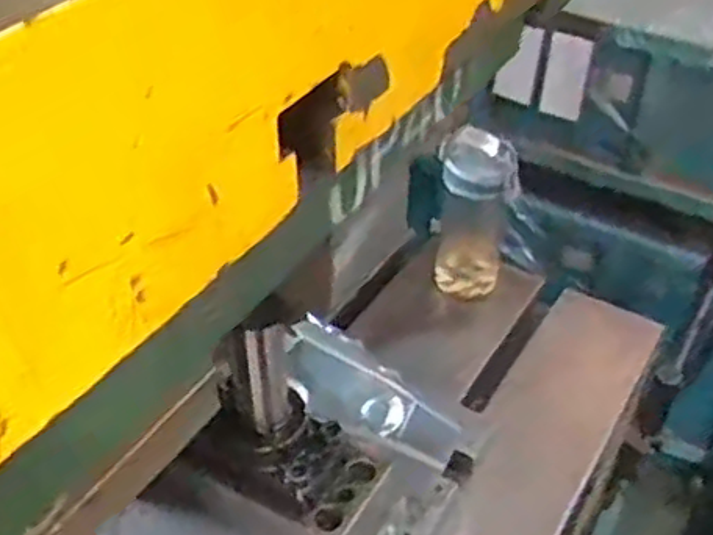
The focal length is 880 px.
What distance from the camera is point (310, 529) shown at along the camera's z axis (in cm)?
52.9

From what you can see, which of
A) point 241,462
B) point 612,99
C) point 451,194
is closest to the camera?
point 241,462

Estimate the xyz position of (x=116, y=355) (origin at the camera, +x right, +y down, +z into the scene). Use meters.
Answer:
(-0.065, 0.024, 0.239)

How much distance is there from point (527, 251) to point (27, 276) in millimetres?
1810

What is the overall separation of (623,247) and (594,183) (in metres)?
0.151

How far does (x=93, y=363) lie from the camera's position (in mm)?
232

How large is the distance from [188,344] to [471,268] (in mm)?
649

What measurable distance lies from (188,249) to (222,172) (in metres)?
0.024

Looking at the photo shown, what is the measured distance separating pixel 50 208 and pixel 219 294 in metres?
0.137

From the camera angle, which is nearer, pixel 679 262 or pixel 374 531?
pixel 374 531

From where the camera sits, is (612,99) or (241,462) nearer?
(241,462)

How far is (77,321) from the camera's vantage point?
8.65 inches

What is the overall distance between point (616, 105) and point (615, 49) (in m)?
0.130

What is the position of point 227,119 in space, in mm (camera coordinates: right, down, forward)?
(-35, -41, 243)

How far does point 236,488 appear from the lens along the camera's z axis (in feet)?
1.798

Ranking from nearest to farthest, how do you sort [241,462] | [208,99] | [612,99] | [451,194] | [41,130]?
[41,130] → [208,99] → [241,462] → [451,194] → [612,99]

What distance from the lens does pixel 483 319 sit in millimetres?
947

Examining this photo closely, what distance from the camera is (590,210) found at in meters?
1.855

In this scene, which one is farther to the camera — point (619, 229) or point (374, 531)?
point (619, 229)

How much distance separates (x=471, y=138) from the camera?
0.858 meters

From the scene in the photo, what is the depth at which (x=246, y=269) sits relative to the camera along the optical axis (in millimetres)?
332

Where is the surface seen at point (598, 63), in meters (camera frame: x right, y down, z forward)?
(0.469, -0.396, 1.699)

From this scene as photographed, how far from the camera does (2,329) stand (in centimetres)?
19.9
